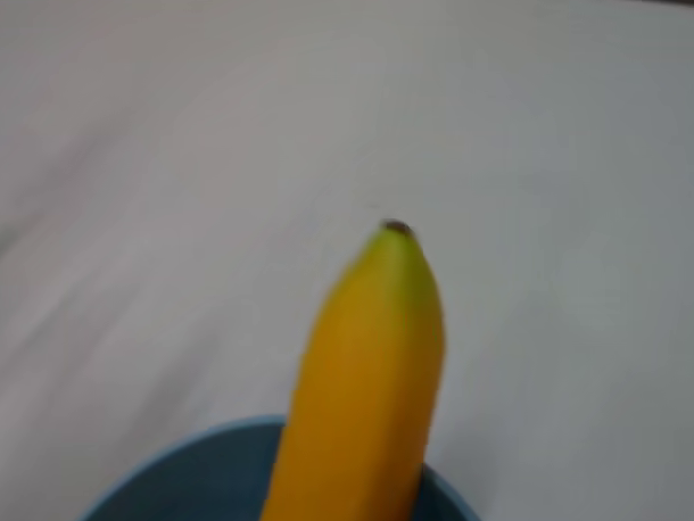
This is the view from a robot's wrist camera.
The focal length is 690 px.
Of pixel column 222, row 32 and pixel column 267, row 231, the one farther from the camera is pixel column 222, row 32.
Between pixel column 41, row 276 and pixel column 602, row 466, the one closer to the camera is pixel column 602, row 466.
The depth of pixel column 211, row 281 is 0.347 meters.
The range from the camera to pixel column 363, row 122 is 0.391 meters.
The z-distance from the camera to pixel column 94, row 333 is 0.344 meters.
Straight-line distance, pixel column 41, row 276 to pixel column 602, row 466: 0.293 meters.
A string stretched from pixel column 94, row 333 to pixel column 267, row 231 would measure 0.099 meters.
